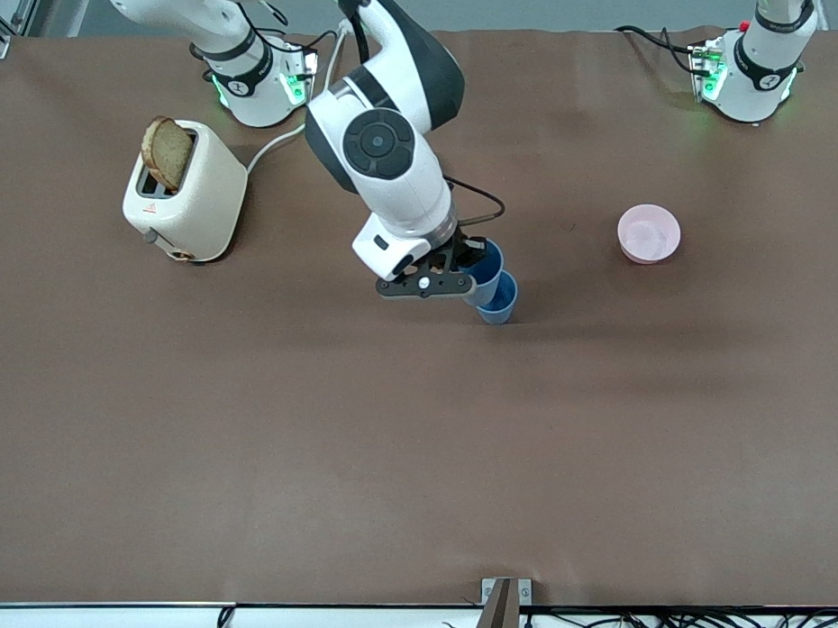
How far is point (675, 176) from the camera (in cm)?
123.4
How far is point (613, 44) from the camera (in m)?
1.360
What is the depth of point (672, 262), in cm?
116.8
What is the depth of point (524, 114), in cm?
128.9
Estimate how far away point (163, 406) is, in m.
1.087
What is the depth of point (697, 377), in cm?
108.4
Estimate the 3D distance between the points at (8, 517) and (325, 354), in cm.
58.9
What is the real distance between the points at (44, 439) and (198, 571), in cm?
38.6
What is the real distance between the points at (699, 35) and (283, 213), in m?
1.008
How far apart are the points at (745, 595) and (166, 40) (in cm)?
166.5
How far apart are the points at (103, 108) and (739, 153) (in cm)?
140.1
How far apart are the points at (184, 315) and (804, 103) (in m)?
1.357
